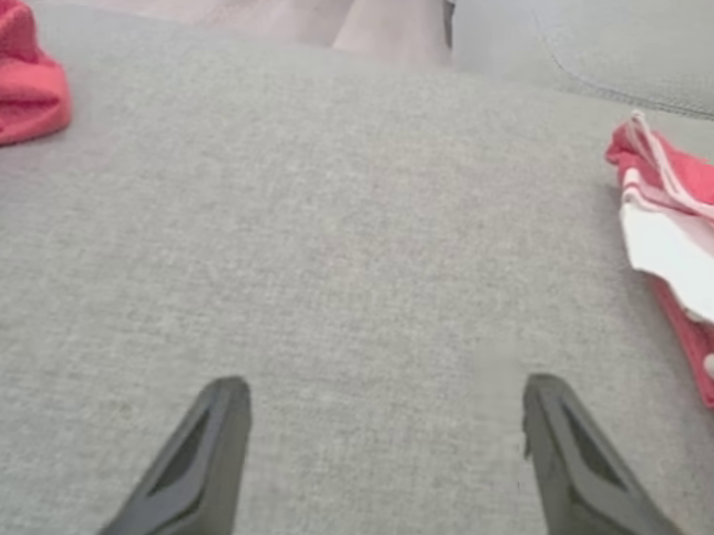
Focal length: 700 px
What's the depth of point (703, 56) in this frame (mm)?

671 mm

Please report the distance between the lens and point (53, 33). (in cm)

38.2 cm

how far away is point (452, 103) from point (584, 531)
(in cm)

31.1 cm

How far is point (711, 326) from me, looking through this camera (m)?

0.201 m

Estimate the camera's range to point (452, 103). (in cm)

36.7 cm

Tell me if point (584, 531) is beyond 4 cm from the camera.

yep

